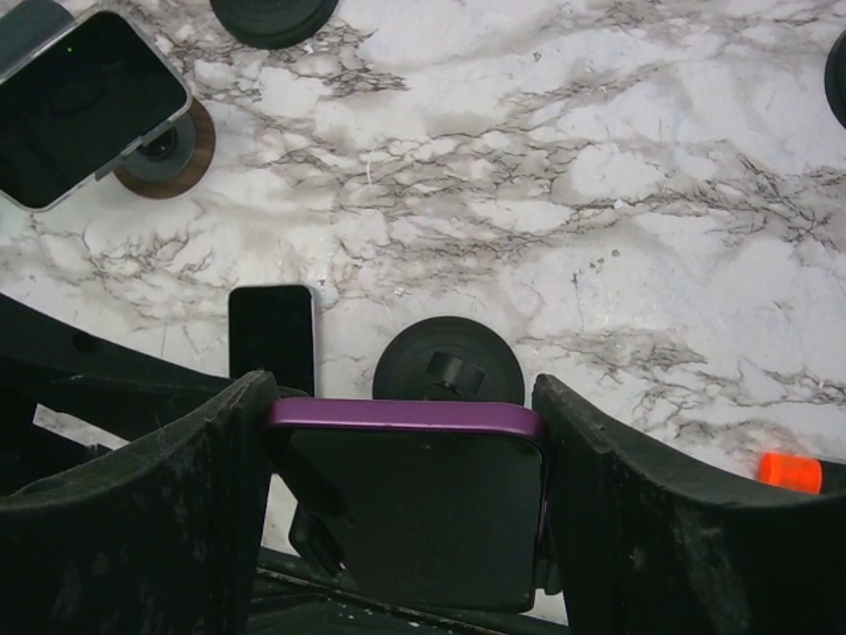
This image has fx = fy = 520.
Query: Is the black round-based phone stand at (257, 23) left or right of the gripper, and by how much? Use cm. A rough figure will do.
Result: Estimate: 13 cm to the left.
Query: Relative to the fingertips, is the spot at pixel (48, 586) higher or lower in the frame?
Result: The spot at pixel (48, 586) is lower in the frame.
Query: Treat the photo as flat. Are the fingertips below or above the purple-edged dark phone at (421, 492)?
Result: In the photo, the fingertips are above the purple-edged dark phone at (421, 492).
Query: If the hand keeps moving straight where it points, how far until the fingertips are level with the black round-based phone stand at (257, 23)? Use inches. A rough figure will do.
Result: Something like 15 in.
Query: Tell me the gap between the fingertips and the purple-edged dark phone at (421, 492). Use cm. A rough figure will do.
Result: 3 cm away.
